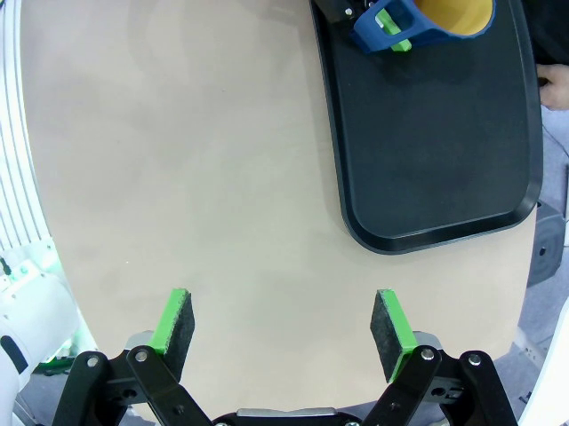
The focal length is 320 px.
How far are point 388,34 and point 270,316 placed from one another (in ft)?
0.984

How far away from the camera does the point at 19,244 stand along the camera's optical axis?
437mm

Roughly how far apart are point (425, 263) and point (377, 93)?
0.194 meters

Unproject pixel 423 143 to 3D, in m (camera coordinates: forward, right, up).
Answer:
(0.298, 0.139, 0.078)

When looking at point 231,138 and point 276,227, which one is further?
point 276,227

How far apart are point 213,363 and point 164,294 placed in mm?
110

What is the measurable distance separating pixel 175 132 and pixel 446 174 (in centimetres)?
27.8

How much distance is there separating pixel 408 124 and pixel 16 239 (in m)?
0.639

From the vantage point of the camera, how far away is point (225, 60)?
0.882ft

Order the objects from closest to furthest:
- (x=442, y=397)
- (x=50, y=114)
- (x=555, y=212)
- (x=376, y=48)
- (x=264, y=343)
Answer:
(x=442, y=397), (x=376, y=48), (x=50, y=114), (x=264, y=343), (x=555, y=212)

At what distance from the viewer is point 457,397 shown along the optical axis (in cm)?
8.2

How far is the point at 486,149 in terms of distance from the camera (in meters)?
0.303

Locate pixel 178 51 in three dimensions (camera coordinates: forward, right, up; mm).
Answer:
(263, -101, 159)

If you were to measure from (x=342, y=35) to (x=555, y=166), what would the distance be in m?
1.660

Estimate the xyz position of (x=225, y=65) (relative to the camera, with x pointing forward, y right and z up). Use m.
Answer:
(0.270, -0.056, 0.144)

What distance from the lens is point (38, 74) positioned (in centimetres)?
25.2

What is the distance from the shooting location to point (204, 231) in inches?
12.39

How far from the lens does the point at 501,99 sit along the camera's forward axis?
287 millimetres

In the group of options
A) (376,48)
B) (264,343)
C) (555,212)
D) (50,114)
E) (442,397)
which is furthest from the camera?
(555,212)

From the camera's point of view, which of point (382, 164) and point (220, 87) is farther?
point (382, 164)

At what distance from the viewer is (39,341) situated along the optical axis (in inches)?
14.50

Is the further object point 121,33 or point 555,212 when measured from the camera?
point 555,212

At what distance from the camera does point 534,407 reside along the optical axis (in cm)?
50.2
